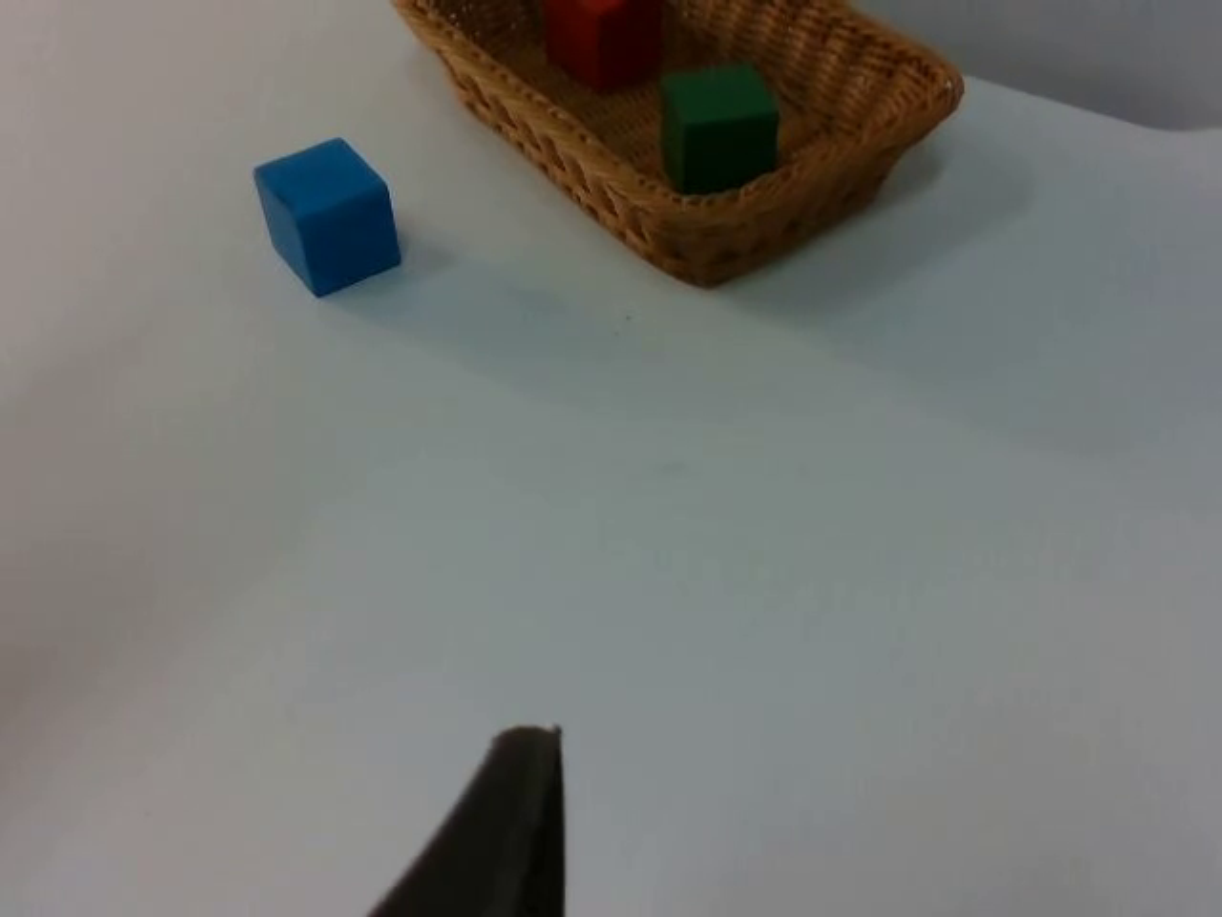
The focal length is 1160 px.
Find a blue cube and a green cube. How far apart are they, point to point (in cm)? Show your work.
Blue cube: at (329, 214), depth ~ 56.0 cm
Green cube: at (718, 127), depth ~ 57.8 cm
Gap in the image plane ~ 19.4 cm
Depth gap = 57.8 - 56.0 = 1.8 cm
Distance = sqrt(gap in the image plane**2 + depth gap**2) = sqrt(19.4**2 + 1.8**2) = 19.5 cm
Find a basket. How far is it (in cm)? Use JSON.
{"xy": [764, 224], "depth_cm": 56.5}
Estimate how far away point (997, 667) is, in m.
0.447
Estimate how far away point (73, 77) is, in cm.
71.9
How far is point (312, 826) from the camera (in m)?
0.407
